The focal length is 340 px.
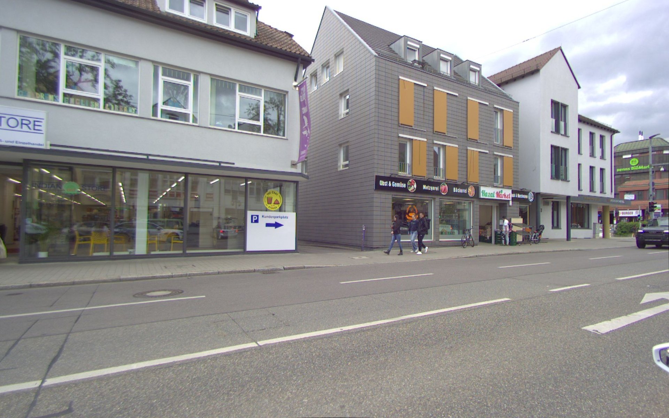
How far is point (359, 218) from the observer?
17.1 metres

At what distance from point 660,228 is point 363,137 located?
18966mm

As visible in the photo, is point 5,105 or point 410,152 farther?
point 410,152

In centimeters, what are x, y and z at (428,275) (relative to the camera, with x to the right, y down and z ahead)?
(233, 156, 875)

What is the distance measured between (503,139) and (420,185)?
7919 mm

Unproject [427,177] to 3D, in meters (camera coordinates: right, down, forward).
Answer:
(4.78, -1.73, 18.08)

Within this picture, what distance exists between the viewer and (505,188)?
21.4 metres

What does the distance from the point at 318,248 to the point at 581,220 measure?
98.4ft

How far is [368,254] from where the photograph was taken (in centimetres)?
1390

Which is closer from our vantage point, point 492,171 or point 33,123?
point 33,123

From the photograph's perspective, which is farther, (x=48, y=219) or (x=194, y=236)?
(x=194, y=236)

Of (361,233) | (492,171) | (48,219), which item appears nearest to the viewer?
(48,219)

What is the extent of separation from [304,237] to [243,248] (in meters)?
9.17

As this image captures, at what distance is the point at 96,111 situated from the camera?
35.7 feet

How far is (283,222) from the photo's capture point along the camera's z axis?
14407mm

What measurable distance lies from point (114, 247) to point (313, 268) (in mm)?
6814

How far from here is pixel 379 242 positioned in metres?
16.5

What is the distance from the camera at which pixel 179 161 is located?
1102cm

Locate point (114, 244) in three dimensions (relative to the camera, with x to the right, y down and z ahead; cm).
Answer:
(-728, 103, 1120)

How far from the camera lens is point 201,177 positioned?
1558 cm

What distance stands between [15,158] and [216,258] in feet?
22.7

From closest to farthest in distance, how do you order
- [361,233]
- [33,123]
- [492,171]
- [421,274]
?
[421,274] → [33,123] → [361,233] → [492,171]

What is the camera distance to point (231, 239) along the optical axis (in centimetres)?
1370
